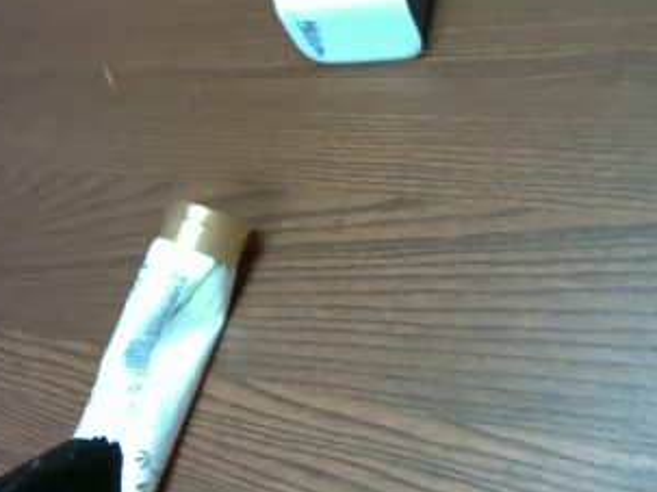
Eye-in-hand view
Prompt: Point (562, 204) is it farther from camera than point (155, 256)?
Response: No.

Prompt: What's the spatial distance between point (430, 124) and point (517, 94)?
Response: Roughly 56 mm.

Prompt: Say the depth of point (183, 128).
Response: Roughly 527 mm.

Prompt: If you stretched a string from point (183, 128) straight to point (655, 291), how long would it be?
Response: Roughly 346 mm.

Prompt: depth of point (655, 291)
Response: Roughly 332 mm.

